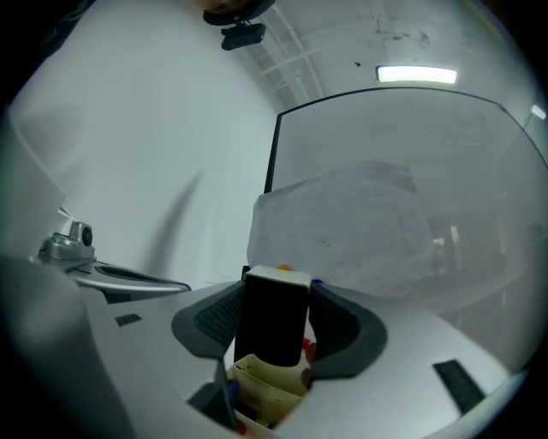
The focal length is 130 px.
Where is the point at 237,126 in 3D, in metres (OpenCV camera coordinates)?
(-0.242, -0.597, 0.720)

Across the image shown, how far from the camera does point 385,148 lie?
0.631 feet

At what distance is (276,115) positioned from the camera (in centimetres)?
129.2

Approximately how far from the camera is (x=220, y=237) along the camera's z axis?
1.773 feet

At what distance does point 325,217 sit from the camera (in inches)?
7.79

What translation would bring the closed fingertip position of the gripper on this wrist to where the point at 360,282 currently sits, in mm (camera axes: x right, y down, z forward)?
(120, 31, 36)

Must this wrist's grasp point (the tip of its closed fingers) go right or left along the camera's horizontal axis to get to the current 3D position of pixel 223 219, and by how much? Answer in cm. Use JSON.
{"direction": "left", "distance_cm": 22.9}

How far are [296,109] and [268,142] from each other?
2.253 ft

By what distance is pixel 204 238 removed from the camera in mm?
475

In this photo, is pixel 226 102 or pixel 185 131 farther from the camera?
pixel 226 102

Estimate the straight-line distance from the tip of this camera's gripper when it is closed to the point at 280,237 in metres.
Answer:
0.127

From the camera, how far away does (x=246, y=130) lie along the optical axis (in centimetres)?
79.3

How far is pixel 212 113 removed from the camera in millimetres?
556

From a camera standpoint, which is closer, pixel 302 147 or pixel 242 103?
pixel 302 147

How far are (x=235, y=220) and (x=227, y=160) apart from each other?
319mm

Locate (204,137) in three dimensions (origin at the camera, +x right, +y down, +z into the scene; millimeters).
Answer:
(-338, -387, 515)

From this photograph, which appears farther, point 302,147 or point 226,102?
point 226,102

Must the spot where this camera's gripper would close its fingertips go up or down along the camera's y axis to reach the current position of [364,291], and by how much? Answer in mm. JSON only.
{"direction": "down", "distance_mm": 42}

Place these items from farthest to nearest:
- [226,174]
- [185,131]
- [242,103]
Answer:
[242,103] → [226,174] → [185,131]

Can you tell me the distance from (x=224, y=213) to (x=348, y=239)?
0.534 metres

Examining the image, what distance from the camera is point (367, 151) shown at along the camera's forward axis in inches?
8.28

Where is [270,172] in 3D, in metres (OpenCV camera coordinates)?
(-0.013, -0.117, 0.321)

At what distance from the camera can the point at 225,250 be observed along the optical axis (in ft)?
1.804

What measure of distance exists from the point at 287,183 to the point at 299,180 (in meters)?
0.028

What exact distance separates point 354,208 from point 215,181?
1.862 feet

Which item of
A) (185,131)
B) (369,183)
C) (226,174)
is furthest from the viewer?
(226,174)

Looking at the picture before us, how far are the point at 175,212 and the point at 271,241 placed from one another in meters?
0.386
